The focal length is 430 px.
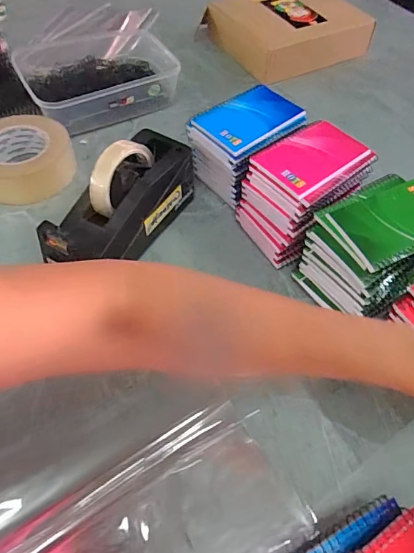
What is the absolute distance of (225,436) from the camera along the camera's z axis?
0.43m

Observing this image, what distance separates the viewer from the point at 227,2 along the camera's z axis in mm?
821

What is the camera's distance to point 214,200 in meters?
0.60

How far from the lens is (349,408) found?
452mm

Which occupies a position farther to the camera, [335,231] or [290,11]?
[290,11]

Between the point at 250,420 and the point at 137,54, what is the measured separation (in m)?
0.66

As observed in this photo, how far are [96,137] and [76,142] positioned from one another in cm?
3.3

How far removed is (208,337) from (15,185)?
410 millimetres

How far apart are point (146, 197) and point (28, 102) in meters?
0.37

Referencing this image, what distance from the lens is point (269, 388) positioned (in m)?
0.45

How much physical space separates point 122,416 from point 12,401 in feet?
0.36

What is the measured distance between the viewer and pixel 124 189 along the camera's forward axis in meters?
0.50

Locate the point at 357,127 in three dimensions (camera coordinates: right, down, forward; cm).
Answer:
(24.2, -23.8, 64.9)

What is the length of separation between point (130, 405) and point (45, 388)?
0.291ft

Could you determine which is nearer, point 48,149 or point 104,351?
point 104,351

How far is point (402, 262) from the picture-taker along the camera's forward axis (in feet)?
1.44

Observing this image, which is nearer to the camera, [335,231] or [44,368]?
[44,368]

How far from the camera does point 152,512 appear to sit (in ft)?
1.34

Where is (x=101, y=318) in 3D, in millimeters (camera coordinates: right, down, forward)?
(-60, 23, 269)

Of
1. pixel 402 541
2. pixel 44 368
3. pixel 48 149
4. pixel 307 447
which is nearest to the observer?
pixel 44 368

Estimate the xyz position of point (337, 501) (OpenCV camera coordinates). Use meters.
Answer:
(0.119, 0.198, 0.406)

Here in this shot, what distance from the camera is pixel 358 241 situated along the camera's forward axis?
440 mm

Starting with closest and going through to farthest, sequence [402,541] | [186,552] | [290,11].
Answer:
[402,541] < [186,552] < [290,11]
